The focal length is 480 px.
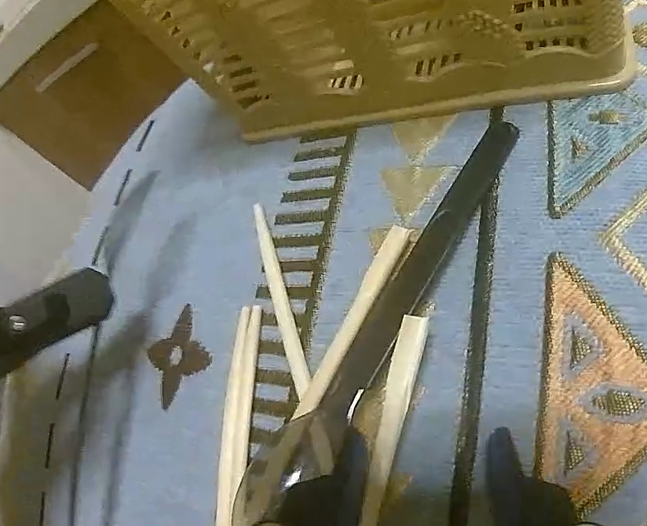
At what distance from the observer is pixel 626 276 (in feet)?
0.393

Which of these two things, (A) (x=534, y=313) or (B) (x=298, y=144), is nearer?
(A) (x=534, y=313)

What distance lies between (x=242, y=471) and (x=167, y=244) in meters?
0.124

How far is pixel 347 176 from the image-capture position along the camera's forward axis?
7.56 inches

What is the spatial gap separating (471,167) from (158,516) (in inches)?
7.12

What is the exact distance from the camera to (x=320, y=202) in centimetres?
19.3

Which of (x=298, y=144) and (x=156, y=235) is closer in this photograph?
(x=298, y=144)

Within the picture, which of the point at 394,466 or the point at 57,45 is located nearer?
the point at 394,466

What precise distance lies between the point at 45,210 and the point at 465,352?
29.73 inches

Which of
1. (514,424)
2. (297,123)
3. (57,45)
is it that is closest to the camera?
(514,424)

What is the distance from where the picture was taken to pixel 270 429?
159 mm

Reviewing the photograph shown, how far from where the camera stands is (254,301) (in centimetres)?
18.8

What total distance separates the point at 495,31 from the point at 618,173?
0.207 ft

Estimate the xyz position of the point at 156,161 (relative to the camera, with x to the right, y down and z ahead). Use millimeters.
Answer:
(-105, -64, 285)

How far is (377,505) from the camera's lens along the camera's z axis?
0.128m

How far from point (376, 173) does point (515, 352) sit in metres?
0.090

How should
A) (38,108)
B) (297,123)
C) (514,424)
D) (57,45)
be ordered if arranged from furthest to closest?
1. (38,108)
2. (57,45)
3. (297,123)
4. (514,424)

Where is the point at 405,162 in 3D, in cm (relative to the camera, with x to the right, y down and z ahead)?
(3.0, -3.8, 18.0)

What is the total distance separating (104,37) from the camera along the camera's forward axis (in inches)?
17.88

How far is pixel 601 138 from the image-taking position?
0.469 ft

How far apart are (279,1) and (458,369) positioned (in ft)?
0.446

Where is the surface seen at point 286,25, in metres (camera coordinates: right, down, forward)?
(-0.017, -0.086, 0.161)

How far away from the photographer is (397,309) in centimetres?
15.2
